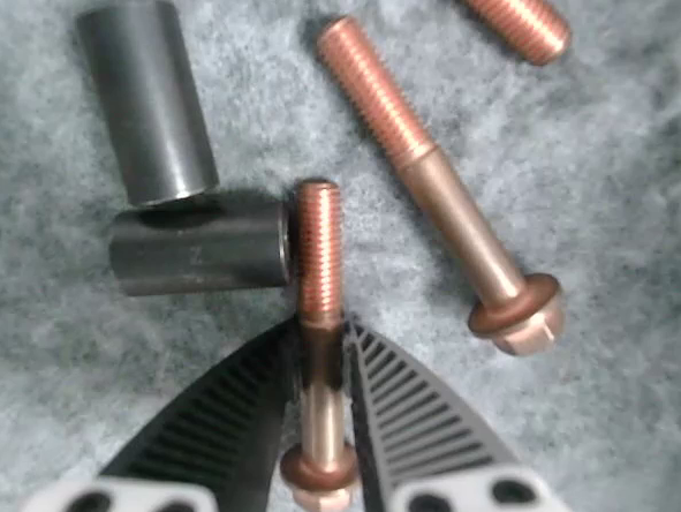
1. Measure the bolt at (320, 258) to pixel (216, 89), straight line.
0.04 m
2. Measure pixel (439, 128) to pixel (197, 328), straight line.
0.07 m
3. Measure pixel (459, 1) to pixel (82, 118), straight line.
0.08 m
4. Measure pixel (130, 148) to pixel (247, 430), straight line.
0.06 m
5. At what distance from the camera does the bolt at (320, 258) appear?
0.11 m
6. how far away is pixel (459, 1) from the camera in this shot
0.10 m
